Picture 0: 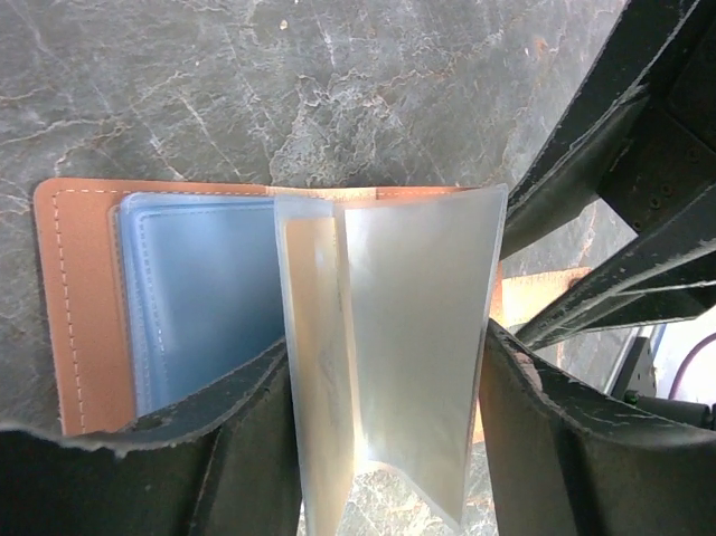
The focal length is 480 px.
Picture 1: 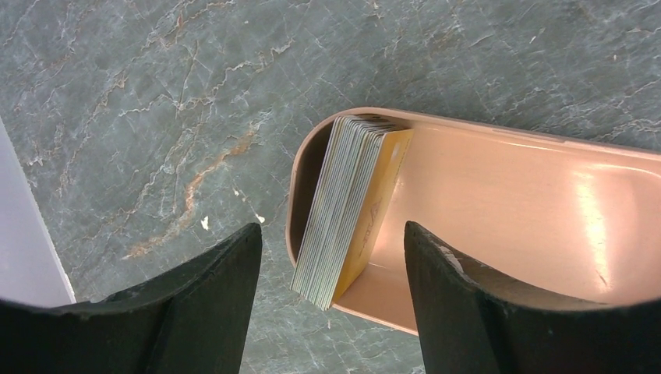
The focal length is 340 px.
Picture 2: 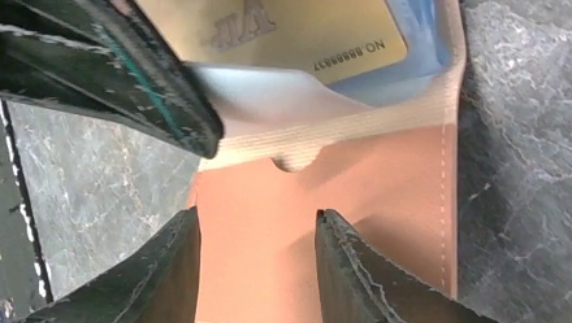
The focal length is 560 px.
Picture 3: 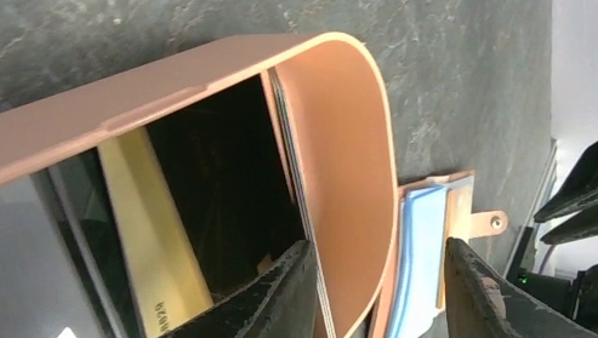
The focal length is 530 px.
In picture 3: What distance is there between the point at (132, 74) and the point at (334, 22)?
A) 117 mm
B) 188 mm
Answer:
A
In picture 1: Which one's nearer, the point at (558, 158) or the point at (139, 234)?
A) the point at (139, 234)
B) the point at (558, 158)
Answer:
B
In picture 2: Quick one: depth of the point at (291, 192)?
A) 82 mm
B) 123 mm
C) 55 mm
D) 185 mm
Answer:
D
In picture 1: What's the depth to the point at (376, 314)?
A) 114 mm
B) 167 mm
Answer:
B
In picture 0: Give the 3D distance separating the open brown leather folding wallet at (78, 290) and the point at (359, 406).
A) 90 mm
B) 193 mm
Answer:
A
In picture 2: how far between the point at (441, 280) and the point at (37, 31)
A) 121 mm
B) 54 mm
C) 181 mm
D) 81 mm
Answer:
A
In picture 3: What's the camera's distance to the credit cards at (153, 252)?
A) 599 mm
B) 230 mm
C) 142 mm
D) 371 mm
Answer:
C
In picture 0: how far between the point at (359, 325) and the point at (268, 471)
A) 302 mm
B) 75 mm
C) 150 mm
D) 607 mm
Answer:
B
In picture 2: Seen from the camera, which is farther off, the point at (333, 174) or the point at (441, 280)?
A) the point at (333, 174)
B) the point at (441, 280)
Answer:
A
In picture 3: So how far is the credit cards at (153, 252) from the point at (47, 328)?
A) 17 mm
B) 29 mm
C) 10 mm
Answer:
B
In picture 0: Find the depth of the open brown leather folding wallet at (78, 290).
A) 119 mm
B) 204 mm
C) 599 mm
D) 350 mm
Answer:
A
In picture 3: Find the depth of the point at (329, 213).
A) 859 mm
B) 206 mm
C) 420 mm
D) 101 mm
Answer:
B
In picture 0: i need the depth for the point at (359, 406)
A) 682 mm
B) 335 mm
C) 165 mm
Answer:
C
